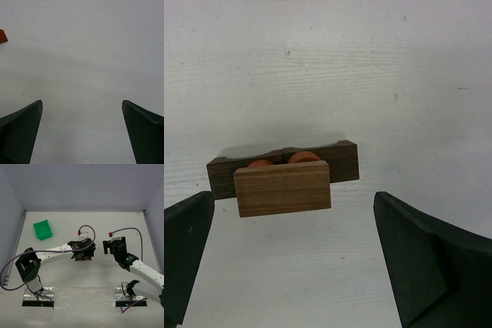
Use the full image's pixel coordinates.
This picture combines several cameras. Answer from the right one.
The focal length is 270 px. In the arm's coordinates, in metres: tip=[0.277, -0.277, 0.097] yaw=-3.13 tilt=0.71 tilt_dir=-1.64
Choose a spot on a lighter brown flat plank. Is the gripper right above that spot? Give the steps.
Lighter brown flat plank: pixel (282, 189)
Spot straight below the gripper: (289, 197)
Offset right in the picture: about -0.005 m
Offset up in the picture: about 0.005 m
Picture right, in the arm's axes = (cos(yaw), sin(yaw)) = (cos(-3.13), sin(-3.13)) = (-1.000, -0.012)
Picture up, in the arm's axes = (-sin(yaw), cos(yaw)) = (0.012, -1.000)
Move = offset right * picture right + offset up * picture up = -0.005 * (-1.000, -0.012) + 0.005 * (0.012, -1.000) = (0.005, -0.005) m
New position = tip + move = (0.277, -0.277) + (0.005, -0.005) = (0.282, -0.282) m
Distance to move = sqrt(0.005^2 + (-0.005)^2) = 0.007 m
Lined up (within 0.02 m)? 0.007 < 0.02, so yes
